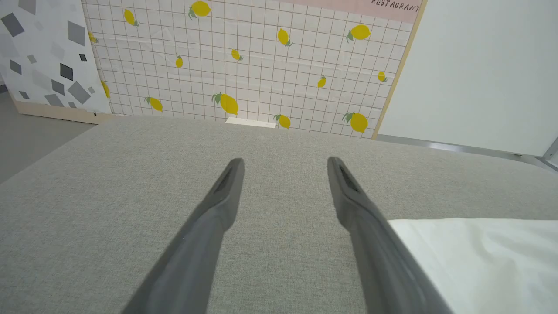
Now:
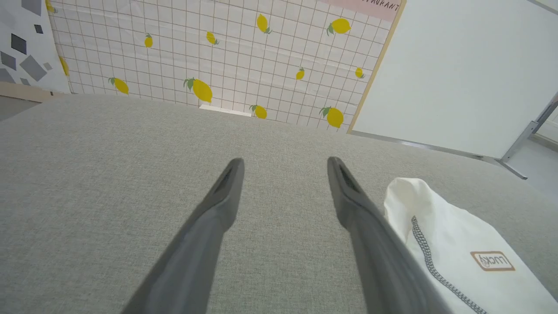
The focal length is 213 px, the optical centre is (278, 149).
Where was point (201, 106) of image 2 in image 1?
[229, 119]
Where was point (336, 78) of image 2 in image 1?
[358, 83]
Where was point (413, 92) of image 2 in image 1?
[440, 92]
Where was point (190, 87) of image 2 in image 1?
[217, 101]
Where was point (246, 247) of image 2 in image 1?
[287, 252]
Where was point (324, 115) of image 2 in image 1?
[348, 120]
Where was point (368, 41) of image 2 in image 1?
[389, 44]
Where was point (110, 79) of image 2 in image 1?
[145, 98]
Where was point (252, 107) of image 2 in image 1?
[276, 117]
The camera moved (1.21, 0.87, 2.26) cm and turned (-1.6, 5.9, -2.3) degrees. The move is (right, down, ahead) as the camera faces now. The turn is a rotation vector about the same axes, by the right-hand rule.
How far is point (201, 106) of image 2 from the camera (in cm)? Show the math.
Match in image 1: (229, 119)
Lens distortion: small
Corrected for the turn = (229, 119) rotated by (1.6, -5.9, 2.3) degrees = (206, 109)
Parallax in x = 206 − 201 = 5 px, too small to triangulate
Depth by eye ≈ 94.7 cm
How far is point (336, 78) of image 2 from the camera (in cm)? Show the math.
Match in image 1: (358, 83)
Lens distortion: small
Corrected for the turn = (358, 83) rotated by (1.6, -5.9, 2.3) degrees = (337, 81)
Parallax in y = 81 − 78 = 3 px, too small to triangulate
Depth by eye ≈ 88.4 cm
